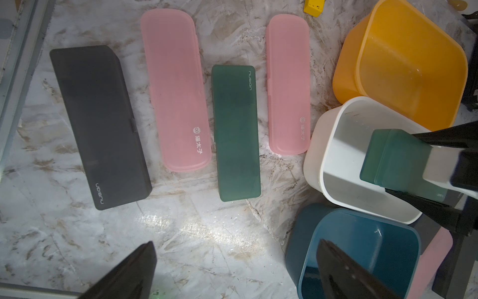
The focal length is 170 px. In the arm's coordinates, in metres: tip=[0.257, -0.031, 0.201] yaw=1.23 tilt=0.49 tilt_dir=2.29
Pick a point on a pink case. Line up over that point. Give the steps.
Pink case: at (176, 100)
Spot straight below the gripper: (207, 182)
Gap right in the picture ≈ -0.045 m
Gap up in the picture ≈ 0.120 m
Picture right, in the arm's axes = (cos(yaw), sin(yaw)) = (cos(1.23), sin(1.23)) = (0.334, 0.942)
Picture up, in the arm's axes = (-sin(yaw), cos(yaw)) = (-0.942, 0.334)
Move = gap right * picture right + gap up * picture up = -0.045 * (0.334, 0.942) + 0.120 * (-0.942, 0.334) = (-0.128, -0.002) m
New position = tip + move = (0.257, -0.031) + (-0.128, -0.002) = (0.129, -0.033) m
Length of the move = sqrt((-0.128)^2 + (-0.002)^2) = 0.128 m
Lined up before the move (within 0.02 m)? 0.128 >= 0.02, so no
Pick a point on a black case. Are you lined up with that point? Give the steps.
Black case: at (99, 124)
Spot straight below the gripper: (207, 182)
Gap right in the picture ≈ -0.139 m
Gap up in the picture ≈ 0.083 m
Picture right, in the arm's axes = (cos(yaw), sin(yaw)) = (cos(1.23), sin(1.23)) = (0.334, 0.942)
Picture up, in the arm's axes = (-sin(yaw), cos(yaw)) = (-0.942, 0.334)
Move = gap right * picture right + gap up * picture up = -0.139 * (0.334, 0.942) + 0.083 * (-0.942, 0.334) = (-0.125, -0.103) m
New position = tip + move = (0.257, -0.031) + (-0.125, -0.103) = (0.132, -0.134) m
Length of the move = sqrt((-0.125)^2 + (-0.103)^2) = 0.162 m
Lined up (within 0.02 m)? 0.162 >= 0.02, so no
